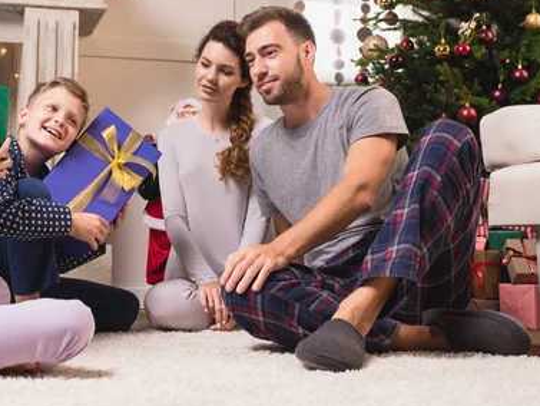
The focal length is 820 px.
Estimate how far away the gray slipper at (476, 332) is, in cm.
163.8
